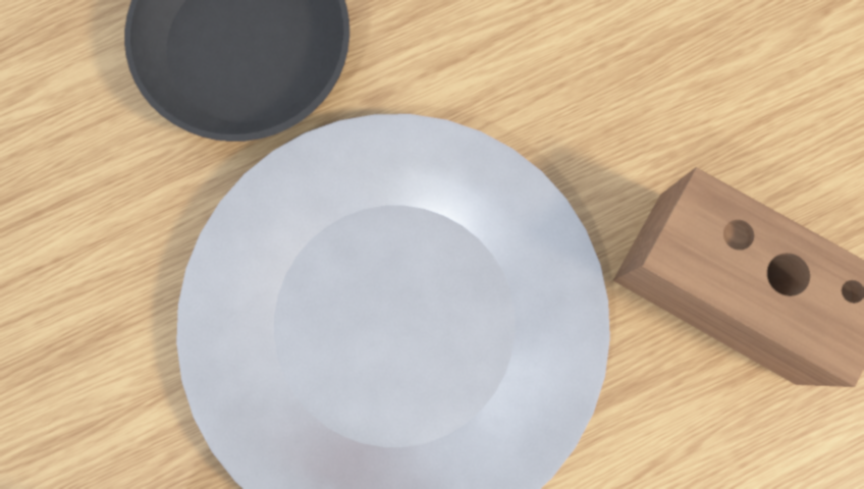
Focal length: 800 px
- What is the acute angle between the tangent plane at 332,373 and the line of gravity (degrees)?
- 90 deg
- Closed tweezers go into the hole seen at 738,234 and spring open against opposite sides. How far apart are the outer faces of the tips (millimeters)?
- 16 mm
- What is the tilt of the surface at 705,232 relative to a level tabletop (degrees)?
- 0 deg
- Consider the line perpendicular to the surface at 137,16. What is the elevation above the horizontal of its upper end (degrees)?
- 18 deg
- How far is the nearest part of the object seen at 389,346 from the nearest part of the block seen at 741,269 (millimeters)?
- 10 mm
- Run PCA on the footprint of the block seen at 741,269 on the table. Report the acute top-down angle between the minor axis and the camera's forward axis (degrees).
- 30 deg
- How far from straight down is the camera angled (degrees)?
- 9 deg
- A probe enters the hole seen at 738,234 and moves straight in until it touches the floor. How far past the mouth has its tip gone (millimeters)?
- 8 mm
